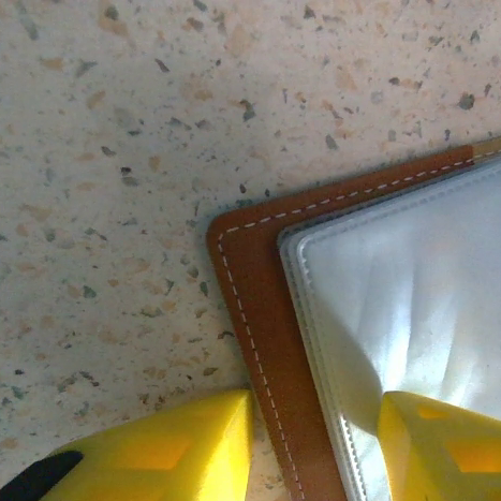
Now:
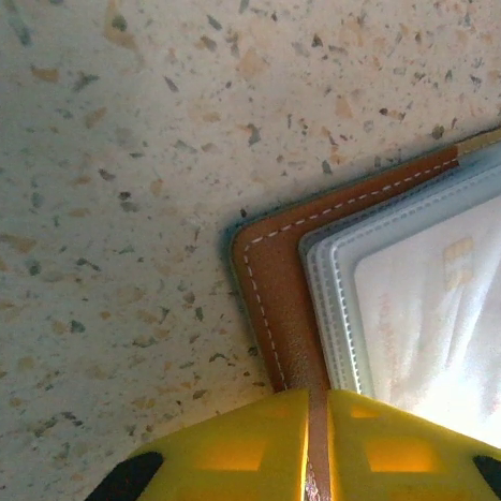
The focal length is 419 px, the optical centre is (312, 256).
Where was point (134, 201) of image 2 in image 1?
[135, 176]
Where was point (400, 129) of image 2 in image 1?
[417, 99]
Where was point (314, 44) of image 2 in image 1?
[306, 16]
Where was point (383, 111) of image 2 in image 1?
[394, 80]
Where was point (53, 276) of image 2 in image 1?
[66, 243]
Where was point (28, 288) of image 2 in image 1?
[46, 252]
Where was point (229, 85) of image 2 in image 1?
[218, 62]
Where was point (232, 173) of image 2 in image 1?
[228, 149]
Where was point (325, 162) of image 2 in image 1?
[329, 137]
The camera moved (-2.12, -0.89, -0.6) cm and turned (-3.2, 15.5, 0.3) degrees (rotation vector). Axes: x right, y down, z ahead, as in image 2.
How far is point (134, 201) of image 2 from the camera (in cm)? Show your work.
In image 1: (135, 176)
Lens distortion: small
Without the rotation = (135, 176) rotated by (3.2, -15.5, -0.3) degrees = (-25, 136)
Shift in x = -25 - 134 = -159 px
Pixels from centre = -25 - 312 = -337 px
Depth = (focal length * move right - pixels from centre * move ahead) / shift = (419 * (-2.12) - (-337) * (-0.6)) / (-159) = (-888.28 - 202.2) / (-159) = -1090.48 / (-159) = 6.9 cm
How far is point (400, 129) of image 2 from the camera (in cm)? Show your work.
In image 1: (417, 99)
Lens distortion: small
Without the rotation = (417, 99) rotated by (3.2, -15.5, -0.3) degrees = (302, 77)
Shift in x = 302 - 400 = -98 px
Pixels from centre = 302 - 312 = -10 px
Depth = (focal length * move right - pixels from centre * move ahead) / shift = (419 * (-2.12) - (-10) * (-0.6)) / (-98) = (-888.28 - 6) / (-98) = -894.28 / (-98) = 9.1 cm
